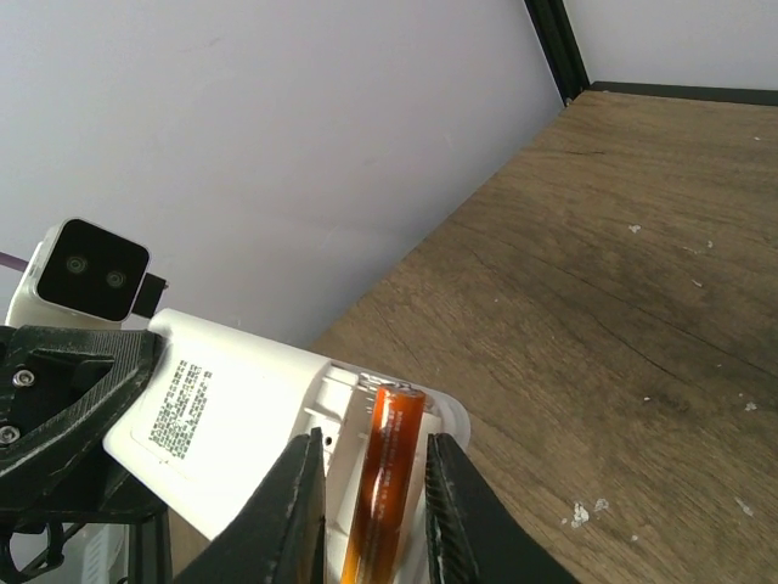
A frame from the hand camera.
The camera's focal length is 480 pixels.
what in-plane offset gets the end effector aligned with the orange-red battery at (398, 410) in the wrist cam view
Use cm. Right by 0.1 cm, then up by 0.9 cm
